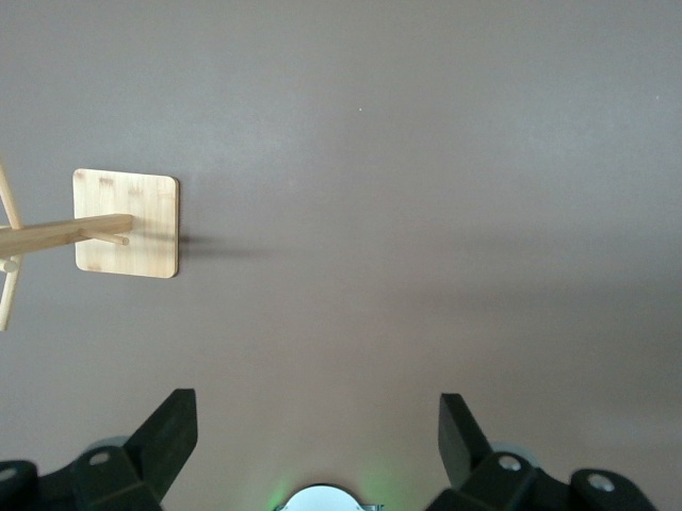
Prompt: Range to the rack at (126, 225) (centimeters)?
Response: approximately 62.3 cm

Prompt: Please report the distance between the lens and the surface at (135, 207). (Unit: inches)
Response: approximately 25.1 in

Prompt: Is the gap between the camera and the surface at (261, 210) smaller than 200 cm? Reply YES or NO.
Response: YES

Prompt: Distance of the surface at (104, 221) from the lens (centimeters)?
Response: approximately 57.4 cm

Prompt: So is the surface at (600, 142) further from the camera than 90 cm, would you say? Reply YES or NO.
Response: NO

